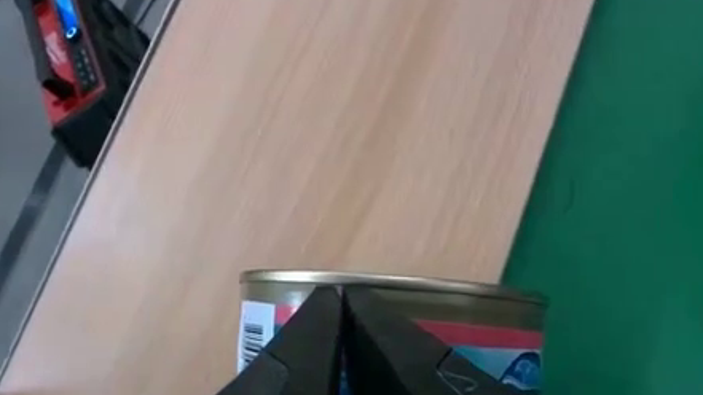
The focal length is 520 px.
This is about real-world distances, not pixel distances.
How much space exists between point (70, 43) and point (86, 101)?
16.4 centimetres

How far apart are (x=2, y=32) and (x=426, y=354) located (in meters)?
2.166

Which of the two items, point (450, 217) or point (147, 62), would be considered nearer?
point (450, 217)

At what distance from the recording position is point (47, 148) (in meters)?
1.508

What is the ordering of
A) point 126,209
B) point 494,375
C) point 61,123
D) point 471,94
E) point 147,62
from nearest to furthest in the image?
point 494,375
point 471,94
point 126,209
point 147,62
point 61,123

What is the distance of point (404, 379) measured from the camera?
6.6 cm

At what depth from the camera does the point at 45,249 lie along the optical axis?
1.404m

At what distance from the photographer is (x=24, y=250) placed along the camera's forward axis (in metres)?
1.421

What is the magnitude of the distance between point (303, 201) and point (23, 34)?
1941 millimetres

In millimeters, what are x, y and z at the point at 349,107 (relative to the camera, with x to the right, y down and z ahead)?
(-1, -38, 220)

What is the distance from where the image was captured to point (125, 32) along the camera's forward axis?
124.6 centimetres

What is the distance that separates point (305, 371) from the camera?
2.62 inches

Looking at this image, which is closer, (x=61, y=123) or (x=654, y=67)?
(x=654, y=67)

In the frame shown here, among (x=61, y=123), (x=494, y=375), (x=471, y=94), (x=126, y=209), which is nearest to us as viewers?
(x=494, y=375)

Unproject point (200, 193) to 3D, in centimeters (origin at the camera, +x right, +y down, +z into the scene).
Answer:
(-6.8, -0.2, 22.7)

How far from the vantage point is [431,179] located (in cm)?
20.2

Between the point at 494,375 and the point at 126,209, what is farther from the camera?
the point at 126,209

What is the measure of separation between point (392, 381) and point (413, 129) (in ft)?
0.496

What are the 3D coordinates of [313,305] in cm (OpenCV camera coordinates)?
(-0.7, 1.9, 9.2)

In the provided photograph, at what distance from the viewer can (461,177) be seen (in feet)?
0.653

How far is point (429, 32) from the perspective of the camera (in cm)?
22.1

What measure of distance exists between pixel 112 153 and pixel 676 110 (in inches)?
10.06

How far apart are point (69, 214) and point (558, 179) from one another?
149.2cm
